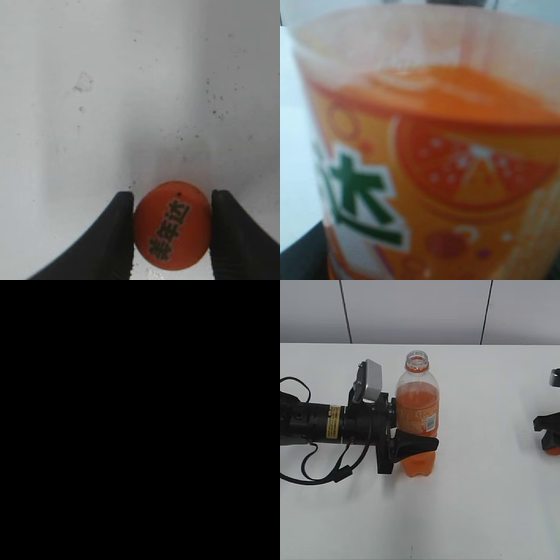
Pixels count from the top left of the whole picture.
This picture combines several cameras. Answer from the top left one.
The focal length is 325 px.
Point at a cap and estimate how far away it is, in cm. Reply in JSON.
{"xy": [172, 225], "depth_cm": 11.0}
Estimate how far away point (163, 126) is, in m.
0.136
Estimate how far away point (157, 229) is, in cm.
11.1
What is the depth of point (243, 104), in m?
0.131
